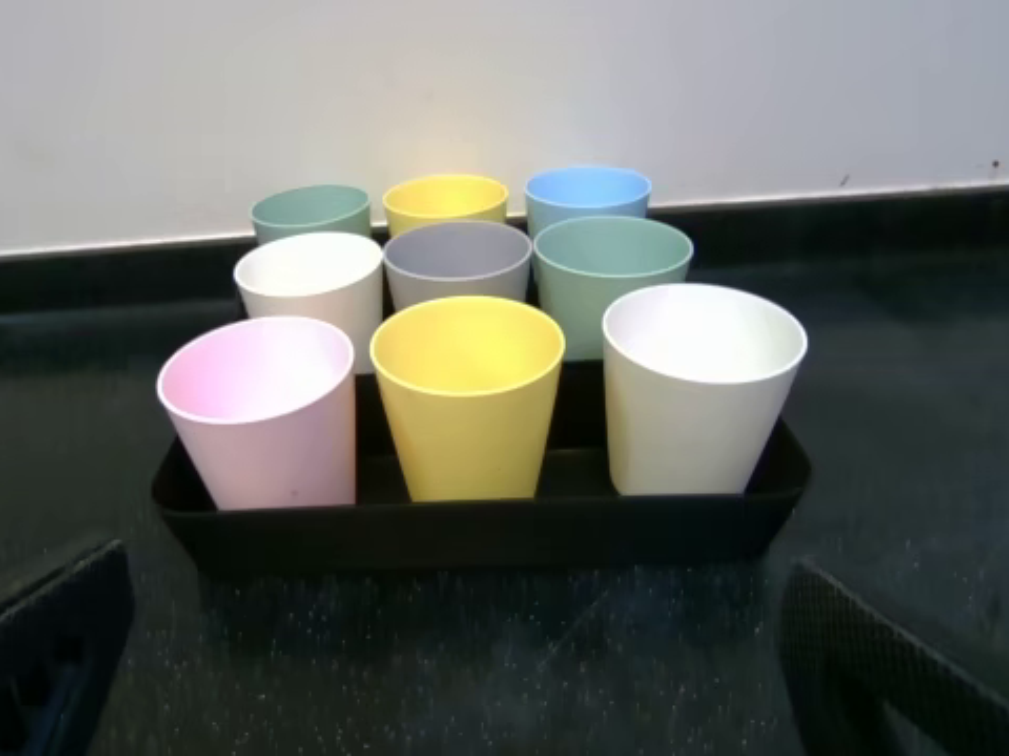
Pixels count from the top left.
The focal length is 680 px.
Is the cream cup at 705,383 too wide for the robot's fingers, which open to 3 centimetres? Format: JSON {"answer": true}
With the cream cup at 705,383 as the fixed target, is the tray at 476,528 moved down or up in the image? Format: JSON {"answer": "up"}
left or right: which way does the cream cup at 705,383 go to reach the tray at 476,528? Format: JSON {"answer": "left"}
